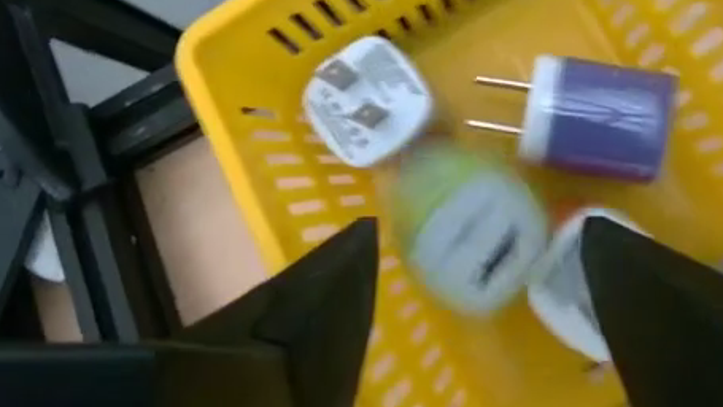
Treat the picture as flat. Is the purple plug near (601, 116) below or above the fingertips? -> Above
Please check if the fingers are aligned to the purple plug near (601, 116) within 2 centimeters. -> No
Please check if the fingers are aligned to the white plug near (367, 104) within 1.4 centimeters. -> No
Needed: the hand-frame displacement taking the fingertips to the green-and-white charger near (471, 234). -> Left 0.1 centimeters, then down 0.2 centimeters, then forward 0.3 centimeters
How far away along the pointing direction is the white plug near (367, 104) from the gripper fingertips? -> 2.0 centimeters
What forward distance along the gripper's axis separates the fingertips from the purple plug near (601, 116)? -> 1.6 centimeters
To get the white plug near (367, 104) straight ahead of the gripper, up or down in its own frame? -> Up
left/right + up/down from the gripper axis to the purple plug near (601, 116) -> Right 2.9 centimeters, then up 2.1 centimeters
